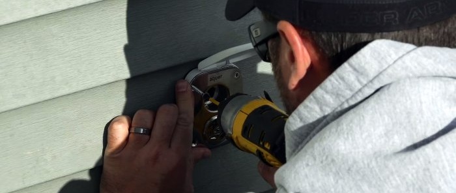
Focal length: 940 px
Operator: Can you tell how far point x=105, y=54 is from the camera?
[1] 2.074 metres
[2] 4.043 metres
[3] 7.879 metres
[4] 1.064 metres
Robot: 4
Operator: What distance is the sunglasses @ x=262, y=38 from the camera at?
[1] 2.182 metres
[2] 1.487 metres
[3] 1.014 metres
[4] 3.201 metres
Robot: 3
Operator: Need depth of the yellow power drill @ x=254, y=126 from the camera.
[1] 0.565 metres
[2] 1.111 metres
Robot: 2
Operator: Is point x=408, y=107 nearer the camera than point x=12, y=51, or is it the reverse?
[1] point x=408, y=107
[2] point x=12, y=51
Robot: 1
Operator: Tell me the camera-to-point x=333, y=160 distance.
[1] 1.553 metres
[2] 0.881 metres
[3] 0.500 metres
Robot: 2
